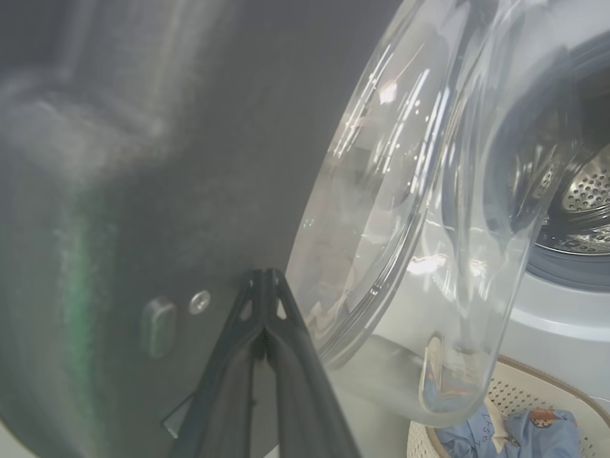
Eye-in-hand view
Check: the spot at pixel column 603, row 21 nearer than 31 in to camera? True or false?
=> true
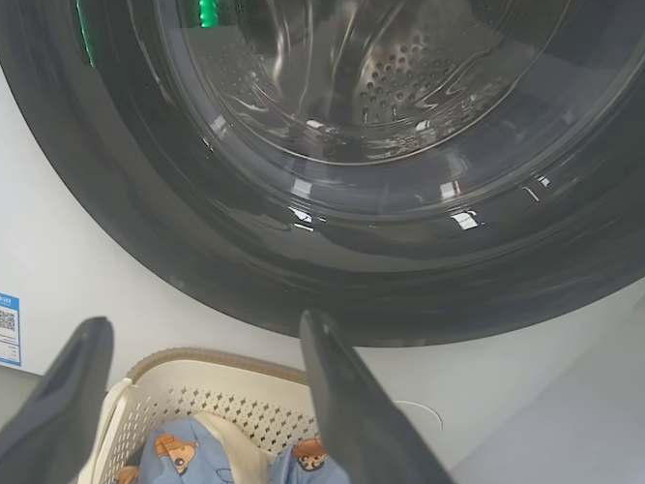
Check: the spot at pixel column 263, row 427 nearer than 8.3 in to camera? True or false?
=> false
